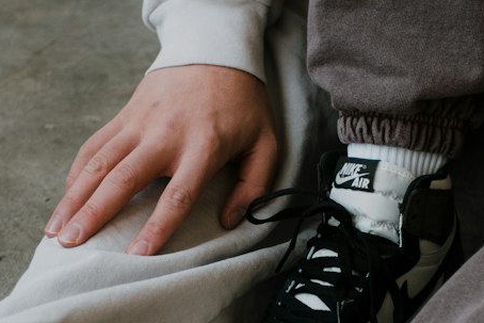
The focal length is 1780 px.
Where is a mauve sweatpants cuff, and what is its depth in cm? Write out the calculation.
Pixel: (417, 128)
Opposite edges: (339, 132), (481, 123)
Size in the image = √((481 - 339)² + (132 - 123)²) = 142 px
Real size ≈ 11.5 cm
Distance = focal length · real size / size in the image = 1780 · 11.5 / 142 = 144.2 cm
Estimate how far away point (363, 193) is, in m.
1.46
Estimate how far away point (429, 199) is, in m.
1.47
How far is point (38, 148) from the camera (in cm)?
187.2
